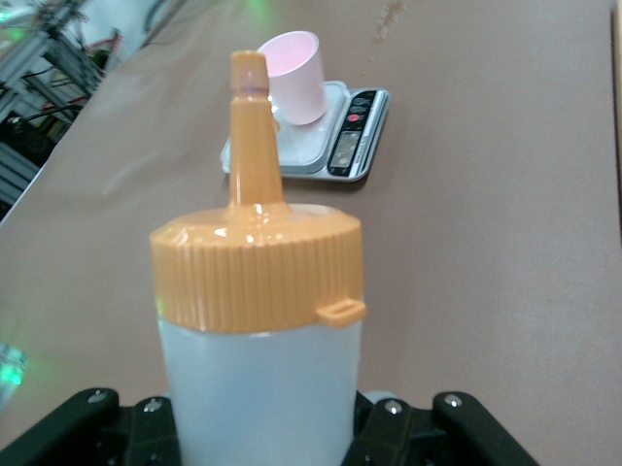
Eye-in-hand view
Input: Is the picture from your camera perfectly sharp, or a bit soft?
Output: A bit soft and blurry
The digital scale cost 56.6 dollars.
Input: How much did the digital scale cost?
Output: 56.6 dollars
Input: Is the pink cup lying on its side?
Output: No, it's upright
Input: Work out how far the point at (x=427, y=426) is from the cup located at (x=292, y=75).
Output: 0.367 meters
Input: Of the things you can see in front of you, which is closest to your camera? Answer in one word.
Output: Bottle
